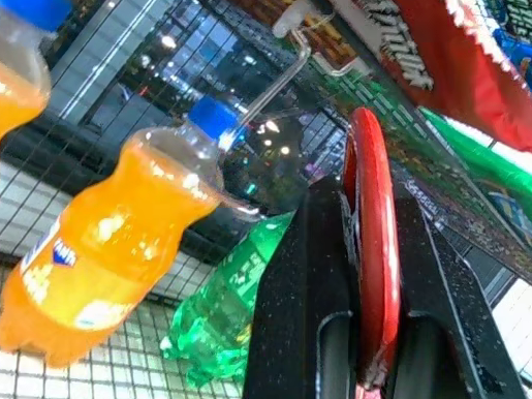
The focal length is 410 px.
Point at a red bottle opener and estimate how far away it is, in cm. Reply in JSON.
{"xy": [375, 241], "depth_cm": 6.1}
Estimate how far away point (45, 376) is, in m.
0.22
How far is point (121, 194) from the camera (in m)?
0.21
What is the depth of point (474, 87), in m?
0.10
